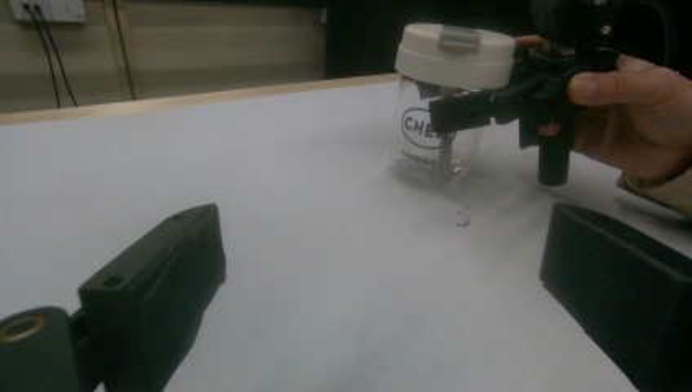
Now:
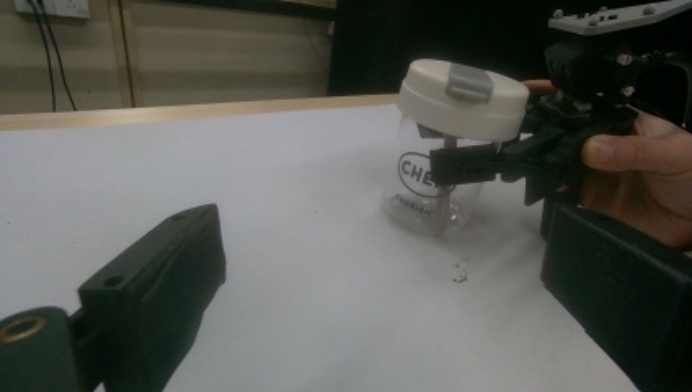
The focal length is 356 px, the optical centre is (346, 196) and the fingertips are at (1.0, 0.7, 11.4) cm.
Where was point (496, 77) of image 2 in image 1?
[485, 32]
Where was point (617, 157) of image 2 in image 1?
[600, 91]
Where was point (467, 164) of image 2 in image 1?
[463, 109]
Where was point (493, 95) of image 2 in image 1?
[481, 45]
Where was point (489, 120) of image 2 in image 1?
[480, 69]
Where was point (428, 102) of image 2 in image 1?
[423, 58]
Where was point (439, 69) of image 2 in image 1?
[432, 28]
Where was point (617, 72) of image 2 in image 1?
[595, 14]
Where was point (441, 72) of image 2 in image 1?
[433, 30]
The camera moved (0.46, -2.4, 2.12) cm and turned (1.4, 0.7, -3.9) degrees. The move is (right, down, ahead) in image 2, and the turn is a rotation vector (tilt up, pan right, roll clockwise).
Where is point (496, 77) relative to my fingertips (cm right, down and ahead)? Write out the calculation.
Same point in image 1: (485, 32)
Lens distortion: small
Corrected for the turn = (485, 32) rotated by (-1.4, -0.7, 3.9) degrees = (489, 53)
Parallax in y = 53 - 77 = -24 px
Pixels from centre = 53 - 196 = -143 px
Depth = (focal length * move down - pixels from centre * move ahead) / parallax = (356 * (-2.4) - (-143) * 2.12) / (-24) = (-854.4 - (-303.16)) / (-24) = -551.24 / (-24) = 23.0 cm
Right of the camera = (x - centre x) * depth / focal length = (496 - 346) * 23.0 / 356 = 9.7 cm
Down from the camera = (y - centre y) * depth / focal length = (77 - 196) * 23.0 / 356 = -7.7 cm
Offset = (right, down, depth) - fingertips = (9.7, -7.7, 23.0) - (1.0, 0.7, 11.4) = (8.7, -8.4, 11.6) cm
Would the fingertips close on that exact spot? no
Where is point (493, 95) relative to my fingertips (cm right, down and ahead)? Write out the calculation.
Same point in image 1: (481, 45)
Lens distortion: small
Corrected for the turn = (481, 45) rotated by (-1.4, -0.7, 3.9) degrees = (484, 65)
Parallax in y = 65 - 95 = -30 px
Pixels from centre = 65 - 196 = -131 px
Depth = (focal length * move down - pixels from centre * move ahead) / parallax = (356 * (-2.4) - (-131) * 2.12) / (-30) = (-854.4 - (-277.72)) / (-30) = -576.68 / (-30) = 19.2 cm
Right of the camera = (x - centre x) * depth / focal length = (493 - 346) * 19.2 / 356 = 7.9 cm
Down from the camera = (y - centre y) * depth / focal length = (95 - 196) * 19.2 / 356 = -5.4 cm
Offset = (right, down, depth) - fingertips = (7.9, -5.4, 19.2) - (1.0, 0.7, 11.4) = (6.9, -6.1, 7.8) cm
Would the fingertips close on that exact spot? no
